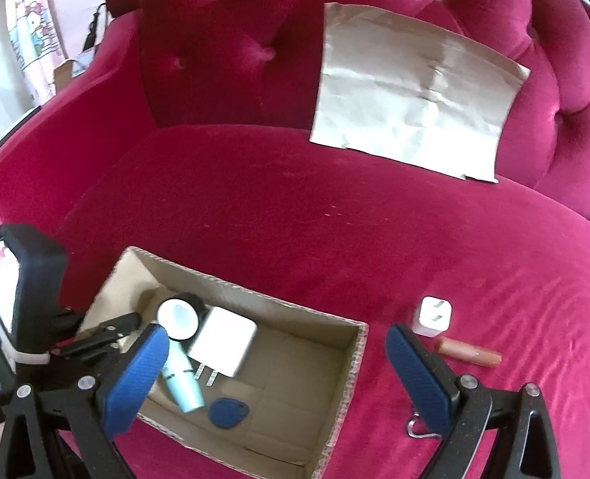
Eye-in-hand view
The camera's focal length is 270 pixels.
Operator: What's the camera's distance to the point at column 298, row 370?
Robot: 20.0cm or so.
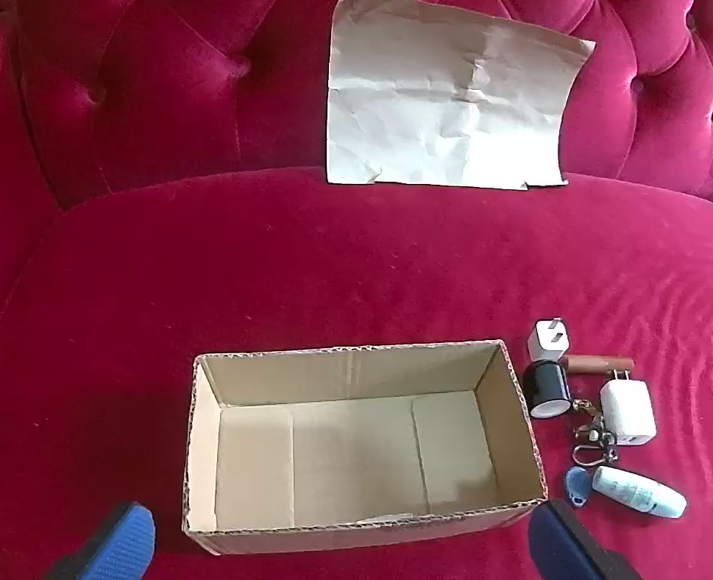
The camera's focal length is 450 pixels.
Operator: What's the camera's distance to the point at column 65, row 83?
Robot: 43.8cm or so.
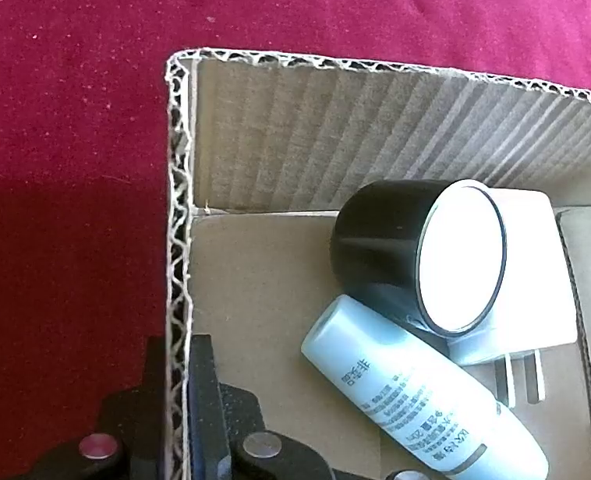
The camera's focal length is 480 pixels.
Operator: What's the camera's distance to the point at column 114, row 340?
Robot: 12.2cm or so.
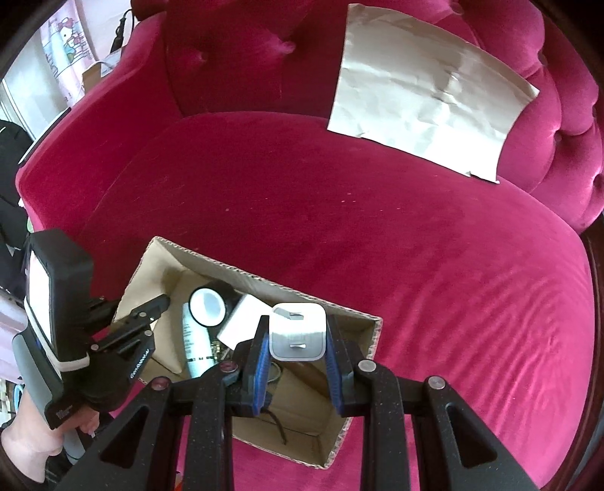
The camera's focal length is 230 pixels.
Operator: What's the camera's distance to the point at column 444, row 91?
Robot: 22.7cm or so.
